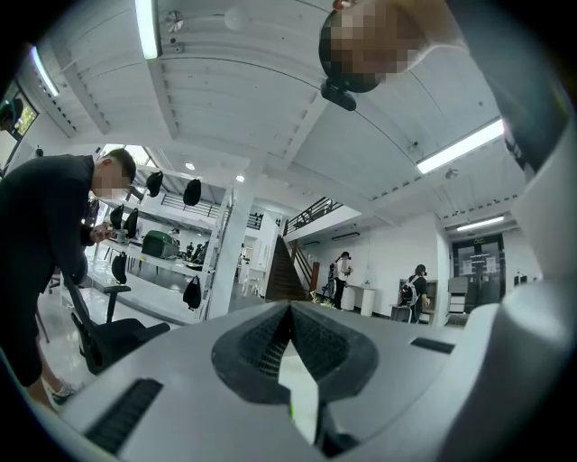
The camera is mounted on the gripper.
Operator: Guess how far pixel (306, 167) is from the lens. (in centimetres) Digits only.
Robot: 214.0
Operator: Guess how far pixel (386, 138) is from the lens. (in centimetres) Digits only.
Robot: 126.3
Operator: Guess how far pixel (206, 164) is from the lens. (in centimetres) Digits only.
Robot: 466.0
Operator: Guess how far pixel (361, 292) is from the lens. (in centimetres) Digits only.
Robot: 331.9
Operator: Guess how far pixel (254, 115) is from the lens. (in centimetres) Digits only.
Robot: 137.1
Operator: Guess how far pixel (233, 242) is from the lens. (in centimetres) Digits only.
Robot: 159.4
